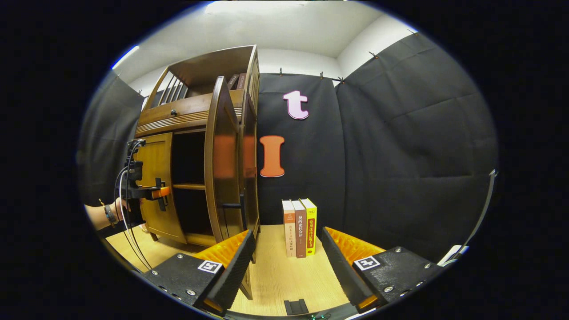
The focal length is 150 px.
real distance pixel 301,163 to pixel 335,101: 68.8 centimeters
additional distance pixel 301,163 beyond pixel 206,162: 87.8 centimeters
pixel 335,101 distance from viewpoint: 106.7 centimeters
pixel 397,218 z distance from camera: 57.2 centimeters
